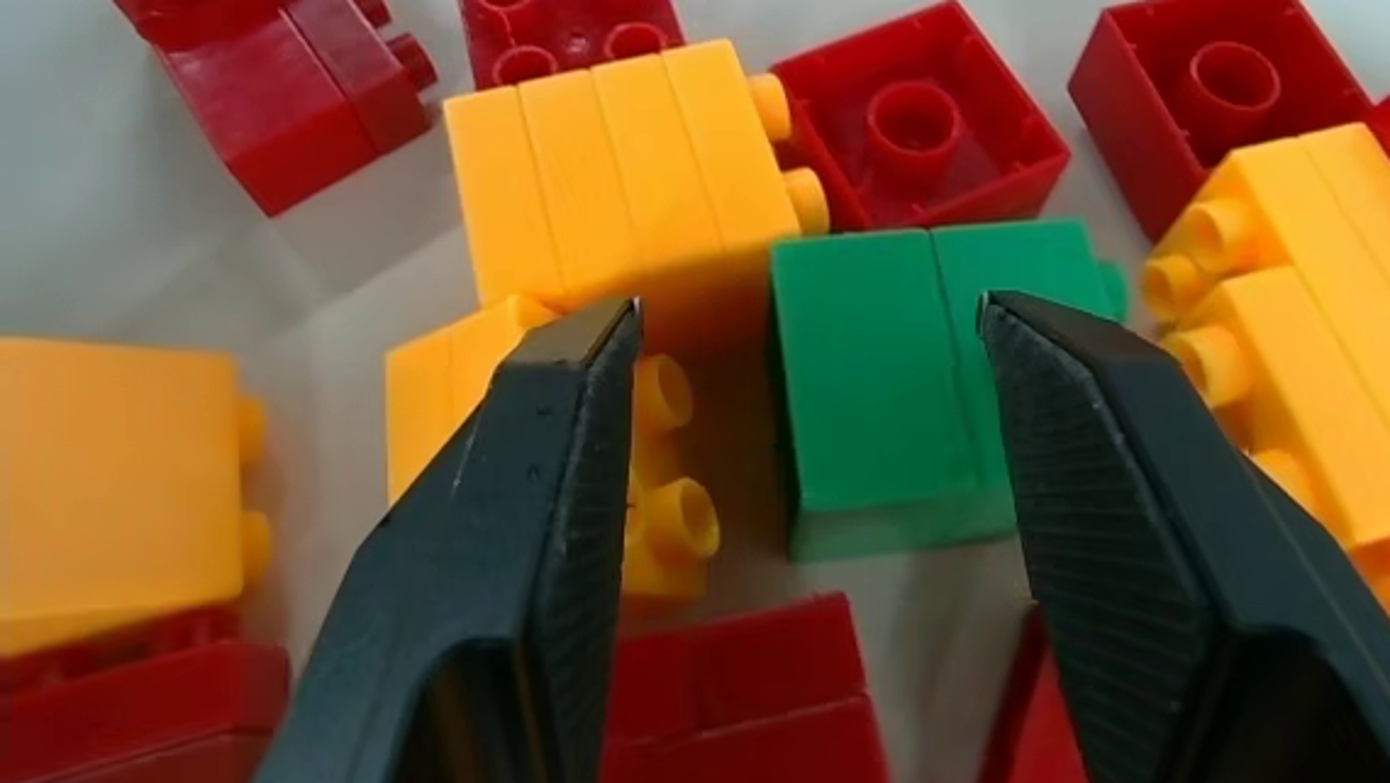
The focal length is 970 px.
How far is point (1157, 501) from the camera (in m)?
0.06
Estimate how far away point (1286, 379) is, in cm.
10.0
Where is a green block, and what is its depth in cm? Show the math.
Pixel: (927, 384)
Edge pixels: (942, 231), (969, 542)
Size in the image = √((969 - 942)² + (542 - 231)²) = 312 px
Real size ≈ 3.6 cm
Depth = focal length · real size / size in the image = 970 · 3.6 / 312 = 11.2 cm
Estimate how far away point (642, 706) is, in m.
0.09
